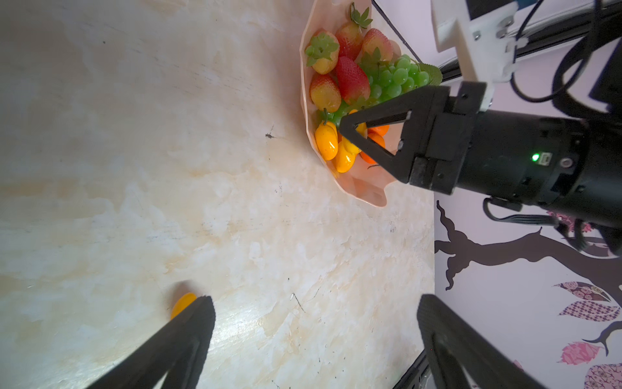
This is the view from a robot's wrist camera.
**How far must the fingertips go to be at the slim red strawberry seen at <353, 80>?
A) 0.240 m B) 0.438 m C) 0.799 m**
A

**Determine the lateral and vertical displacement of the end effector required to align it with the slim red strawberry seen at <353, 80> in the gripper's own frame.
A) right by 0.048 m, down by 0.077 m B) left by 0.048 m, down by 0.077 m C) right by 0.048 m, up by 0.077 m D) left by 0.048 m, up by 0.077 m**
C

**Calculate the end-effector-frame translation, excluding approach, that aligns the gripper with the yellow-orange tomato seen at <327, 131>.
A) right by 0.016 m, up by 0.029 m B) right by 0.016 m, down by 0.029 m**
A

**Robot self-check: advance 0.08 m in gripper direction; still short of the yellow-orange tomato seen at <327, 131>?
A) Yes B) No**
A

